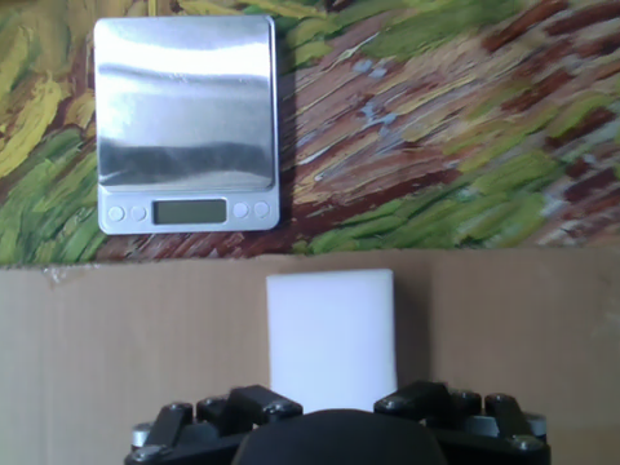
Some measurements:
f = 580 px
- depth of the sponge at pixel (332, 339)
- approximately 31.2 cm
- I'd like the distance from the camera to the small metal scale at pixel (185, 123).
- approximately 34.3 cm
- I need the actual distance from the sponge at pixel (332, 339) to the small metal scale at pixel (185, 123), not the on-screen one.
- approximately 15.0 cm
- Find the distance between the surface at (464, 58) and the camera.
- approximately 34.4 cm
